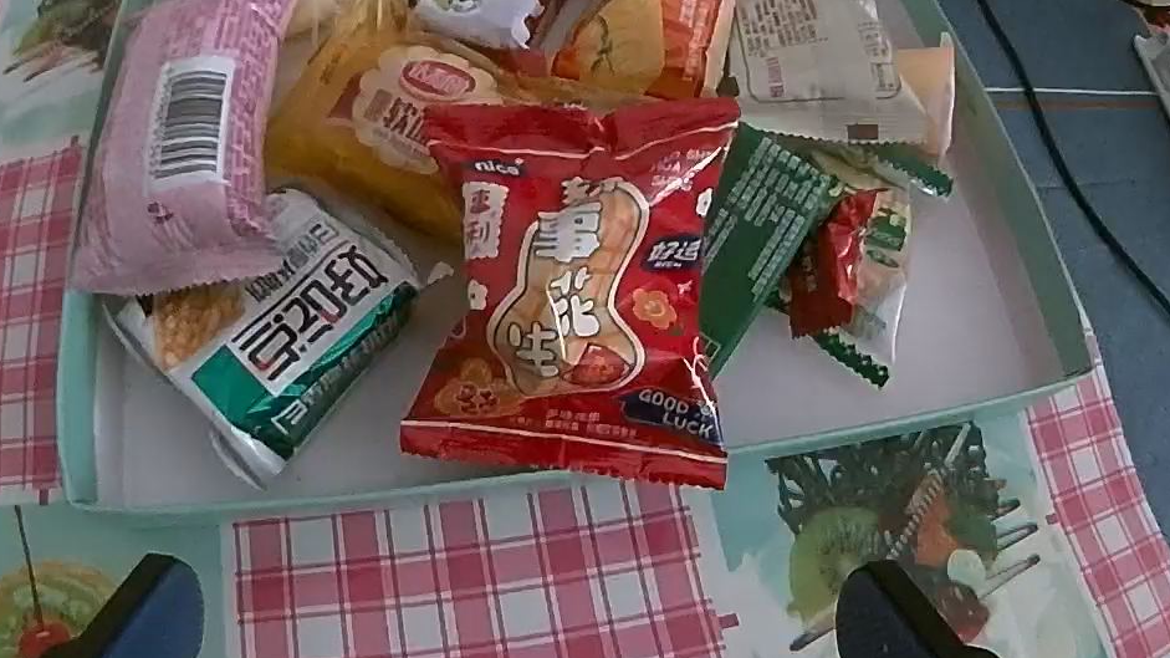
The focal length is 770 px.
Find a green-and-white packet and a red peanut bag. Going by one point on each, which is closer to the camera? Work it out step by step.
Green-and-white packet: pixel (290, 351), depth: about 17.9 cm
Red peanut bag: pixel (576, 307), depth: about 15.2 cm
Comparison: 15.2 < 17.9
Closer: red peanut bag
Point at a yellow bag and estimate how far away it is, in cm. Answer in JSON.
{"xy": [396, 115], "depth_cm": 19.2}
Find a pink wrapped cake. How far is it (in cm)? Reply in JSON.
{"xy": [190, 121], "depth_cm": 17.1}
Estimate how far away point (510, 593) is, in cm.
18.6
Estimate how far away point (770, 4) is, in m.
0.231
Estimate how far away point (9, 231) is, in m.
0.223
